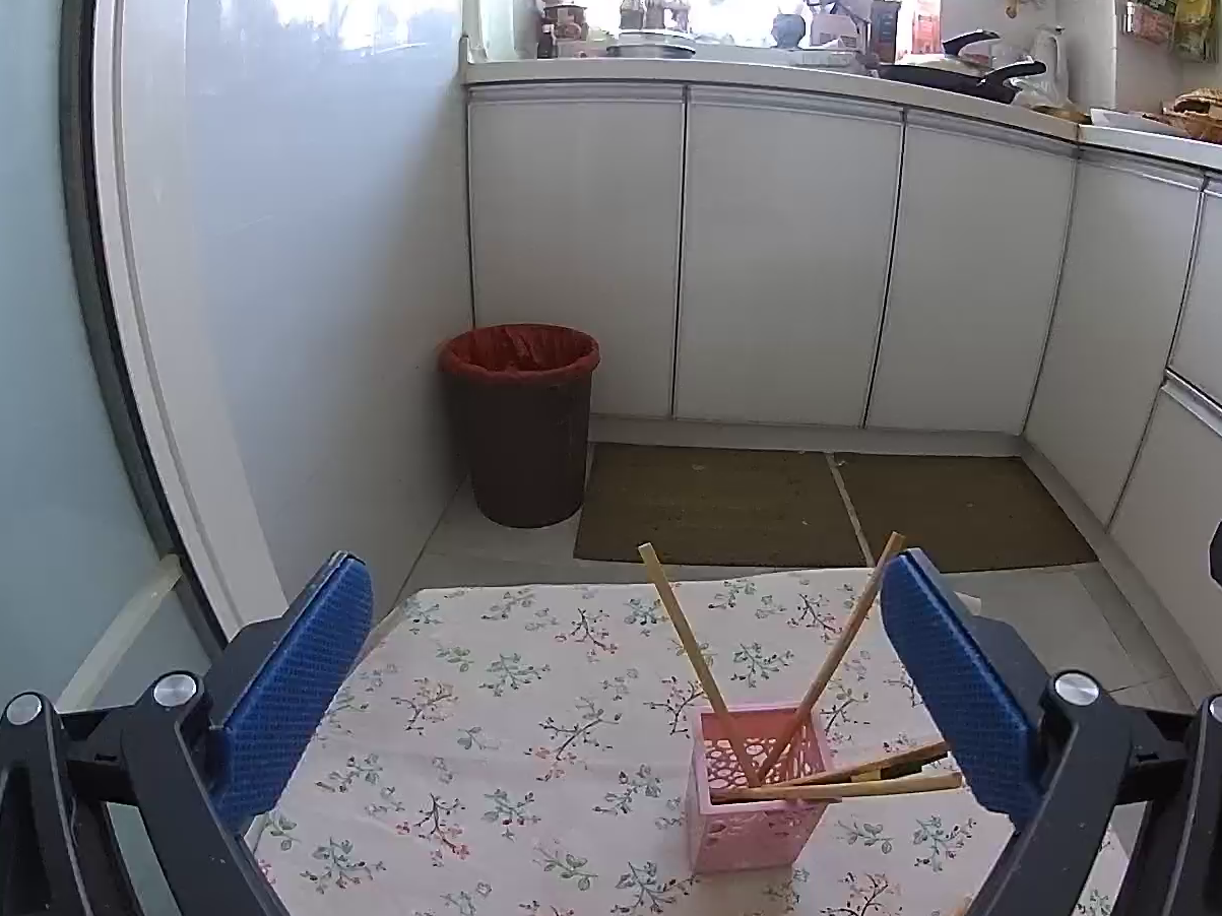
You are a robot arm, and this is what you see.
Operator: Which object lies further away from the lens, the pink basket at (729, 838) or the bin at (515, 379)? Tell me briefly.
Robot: The bin lies farther out.
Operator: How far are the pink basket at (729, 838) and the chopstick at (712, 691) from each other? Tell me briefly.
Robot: They're about 9.4 cm apart.
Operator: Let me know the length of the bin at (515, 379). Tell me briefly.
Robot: Best guess, 37.2 cm.
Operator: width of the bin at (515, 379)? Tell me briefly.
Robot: That'd be about 23.0 cm.
